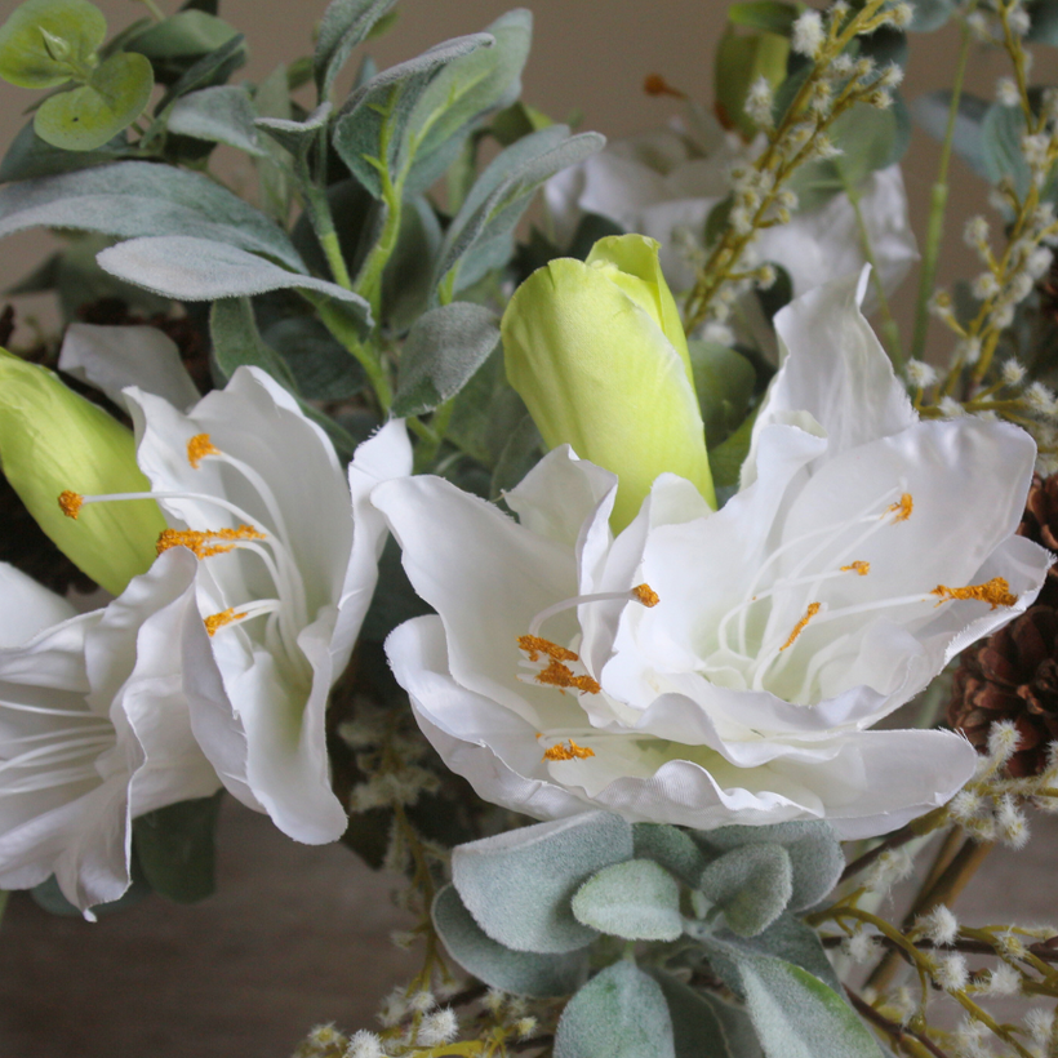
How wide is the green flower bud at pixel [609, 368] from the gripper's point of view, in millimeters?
40 mm.
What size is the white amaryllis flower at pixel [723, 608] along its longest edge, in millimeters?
151 mm.
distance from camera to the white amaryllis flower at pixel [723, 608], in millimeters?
492 mm.
